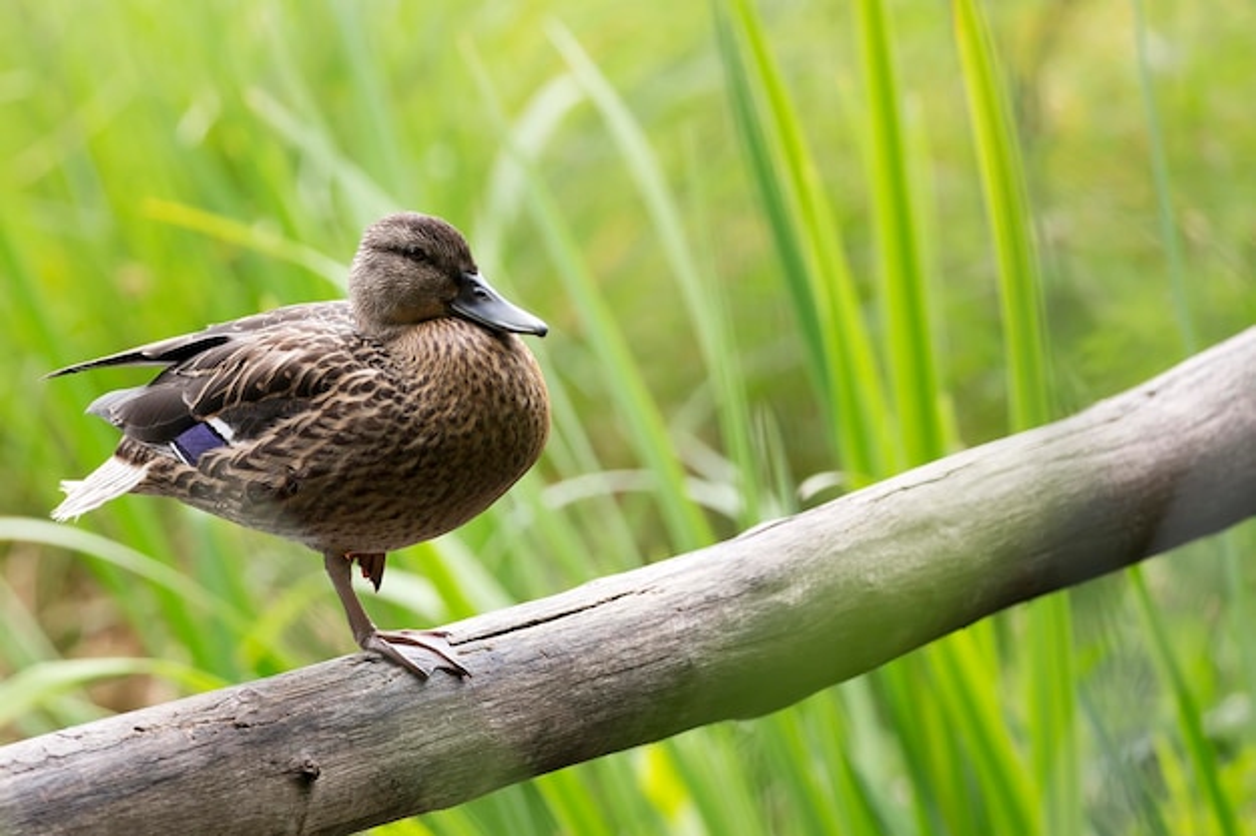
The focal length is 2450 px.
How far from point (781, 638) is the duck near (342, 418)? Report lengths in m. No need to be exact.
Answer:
That's roughly 0.23m.
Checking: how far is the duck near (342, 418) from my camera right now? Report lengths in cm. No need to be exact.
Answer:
114cm.
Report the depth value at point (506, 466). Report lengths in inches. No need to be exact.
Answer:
Somewhere near 45in.
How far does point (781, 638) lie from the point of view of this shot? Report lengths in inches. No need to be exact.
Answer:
About 45in.
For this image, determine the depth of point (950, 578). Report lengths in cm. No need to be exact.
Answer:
Looks like 119cm.
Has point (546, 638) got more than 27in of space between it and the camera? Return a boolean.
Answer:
True
